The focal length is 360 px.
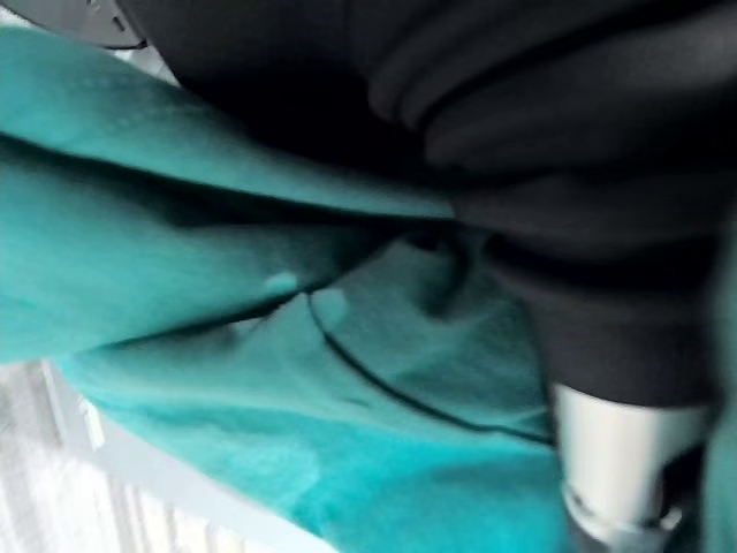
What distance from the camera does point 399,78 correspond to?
0.223 feet

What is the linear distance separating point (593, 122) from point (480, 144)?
0.020 meters

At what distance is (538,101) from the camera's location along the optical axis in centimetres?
6.4

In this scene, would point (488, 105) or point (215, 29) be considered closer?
point (488, 105)

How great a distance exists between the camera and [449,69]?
7.1cm

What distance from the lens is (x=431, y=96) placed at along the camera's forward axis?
0.070 m

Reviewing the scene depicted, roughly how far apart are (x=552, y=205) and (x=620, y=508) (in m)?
0.078

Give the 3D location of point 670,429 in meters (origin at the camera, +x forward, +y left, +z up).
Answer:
(0.074, -0.061, -0.027)

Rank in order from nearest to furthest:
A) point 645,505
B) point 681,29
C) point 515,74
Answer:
point 681,29 → point 515,74 → point 645,505

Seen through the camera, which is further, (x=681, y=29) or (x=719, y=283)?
(x=719, y=283)

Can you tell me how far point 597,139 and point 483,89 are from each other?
0.035m

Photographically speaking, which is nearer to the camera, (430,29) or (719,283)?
(430,29)

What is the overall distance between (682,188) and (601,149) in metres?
0.022

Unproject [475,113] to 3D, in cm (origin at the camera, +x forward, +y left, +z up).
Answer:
(7.0, -1.9, 3.6)

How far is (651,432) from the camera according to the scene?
2.98 inches

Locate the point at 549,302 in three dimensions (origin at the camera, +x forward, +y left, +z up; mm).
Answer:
(87, -42, -1)

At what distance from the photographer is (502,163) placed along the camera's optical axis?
0.247 ft

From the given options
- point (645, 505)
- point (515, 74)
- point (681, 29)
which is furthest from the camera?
point (645, 505)

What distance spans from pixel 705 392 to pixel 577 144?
53 millimetres

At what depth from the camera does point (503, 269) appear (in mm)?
88

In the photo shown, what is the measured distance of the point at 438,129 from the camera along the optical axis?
0.070m

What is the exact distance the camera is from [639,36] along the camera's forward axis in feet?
0.152

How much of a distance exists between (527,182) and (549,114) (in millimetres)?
15
